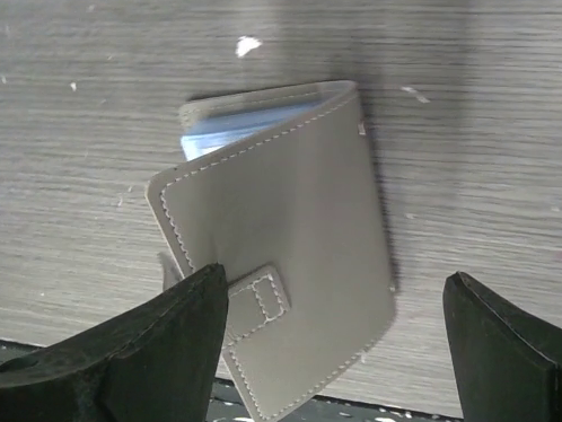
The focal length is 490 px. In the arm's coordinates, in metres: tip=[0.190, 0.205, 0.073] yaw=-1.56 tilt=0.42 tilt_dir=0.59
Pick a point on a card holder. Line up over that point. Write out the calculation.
Card holder: pixel (266, 208)
Where the gripper would land: (364, 209)
Error right in the image: about -0.025 m
Error up in the image: about 0.015 m
Image right, in the arm's axes = (cos(yaw), sin(yaw)) = (cos(-1.56), sin(-1.56)) = (0.011, -1.000)
Image up, in the arm's axes = (-sin(yaw), cos(yaw)) = (1.000, 0.011)
Move = error right * image right + error up * image up = -0.025 * (0.011, -1.000) + 0.015 * (1.000, 0.011) = (0.015, 0.025) m
Goal = tip + move = (0.190, 0.205) + (0.015, 0.025) = (0.205, 0.230) m
Length of the move = sqrt(0.015^2 + 0.025^2) = 0.029 m
Lined up before the move (within 0.02 m)? 0.029 >= 0.02, so no
